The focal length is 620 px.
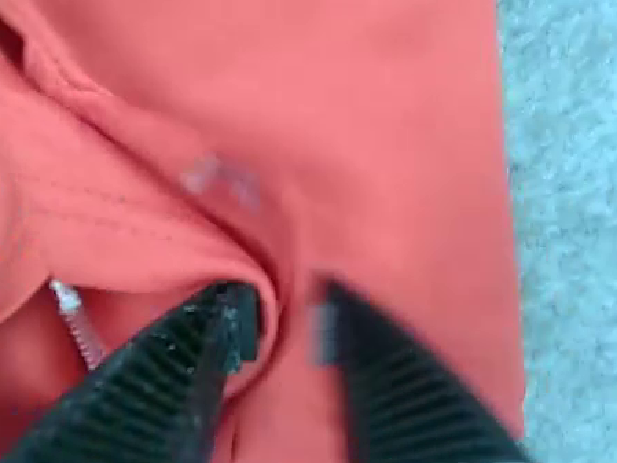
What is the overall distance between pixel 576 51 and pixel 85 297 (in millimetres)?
148

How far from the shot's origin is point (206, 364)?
0.11 metres

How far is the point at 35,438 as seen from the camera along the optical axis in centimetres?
8.6

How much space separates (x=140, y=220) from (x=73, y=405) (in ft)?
0.21

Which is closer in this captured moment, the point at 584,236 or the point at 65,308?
the point at 65,308

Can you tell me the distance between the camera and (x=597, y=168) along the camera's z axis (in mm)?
188

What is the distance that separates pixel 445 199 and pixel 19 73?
0.367 feet

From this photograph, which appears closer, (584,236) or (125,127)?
(125,127)

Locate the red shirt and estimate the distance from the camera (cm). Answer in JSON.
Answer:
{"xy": [318, 66], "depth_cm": 15.2}

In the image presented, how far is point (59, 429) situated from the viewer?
0.09 metres

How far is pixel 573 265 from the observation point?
0.664 ft

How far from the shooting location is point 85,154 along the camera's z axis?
145 mm

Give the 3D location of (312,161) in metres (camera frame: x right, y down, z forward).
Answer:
(0.001, -0.018, 0.160)

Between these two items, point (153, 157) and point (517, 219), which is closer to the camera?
point (153, 157)

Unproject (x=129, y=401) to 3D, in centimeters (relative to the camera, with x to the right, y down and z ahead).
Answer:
(-2.7, 2.6, 9.5)

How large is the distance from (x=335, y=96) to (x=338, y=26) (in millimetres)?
17

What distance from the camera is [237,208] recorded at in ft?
0.52

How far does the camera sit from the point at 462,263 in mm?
181
